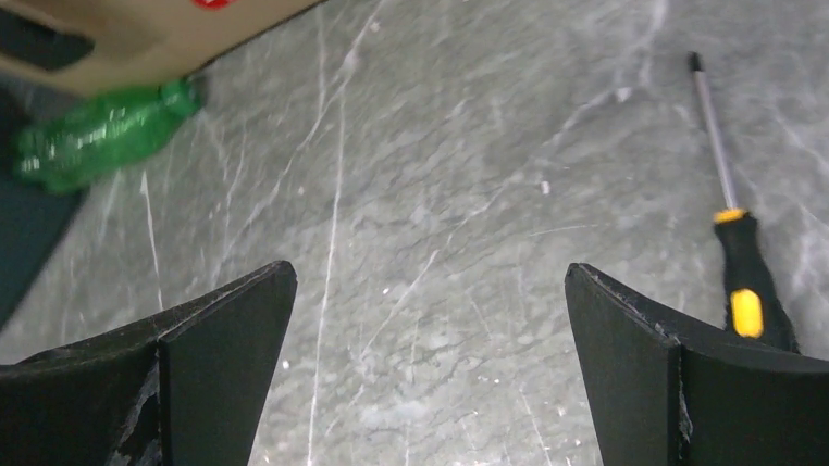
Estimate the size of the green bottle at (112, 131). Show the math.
Actual size ≈ 16.8 cm
Edges: (17, 174), (197, 94)
Size in pixels = √((197 - 17)² + (174 - 94)²) = 197 px
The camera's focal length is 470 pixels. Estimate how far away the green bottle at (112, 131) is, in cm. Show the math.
Distance = focal length · actual size / size in pixels = 470 · 16.8 / 197 = 40.1 cm
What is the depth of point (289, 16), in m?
0.394
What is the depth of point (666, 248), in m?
0.270
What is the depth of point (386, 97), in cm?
35.3
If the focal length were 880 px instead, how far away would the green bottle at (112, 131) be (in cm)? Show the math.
Distance = focal length · actual size / size in pixels = 880 · 16.8 / 197 = 75.0 cm
